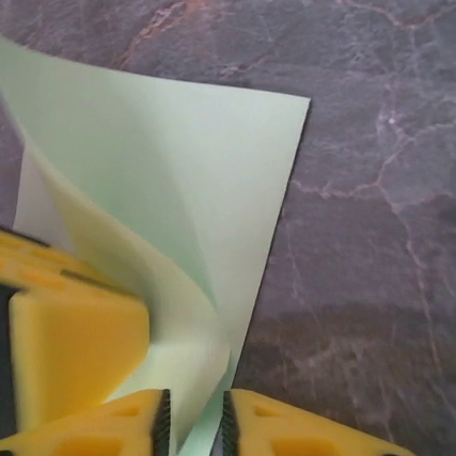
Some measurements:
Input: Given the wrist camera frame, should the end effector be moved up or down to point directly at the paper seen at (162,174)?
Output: up
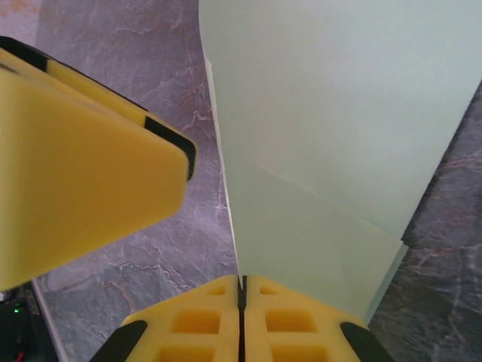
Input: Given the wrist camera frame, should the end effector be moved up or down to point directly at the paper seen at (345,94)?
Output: up
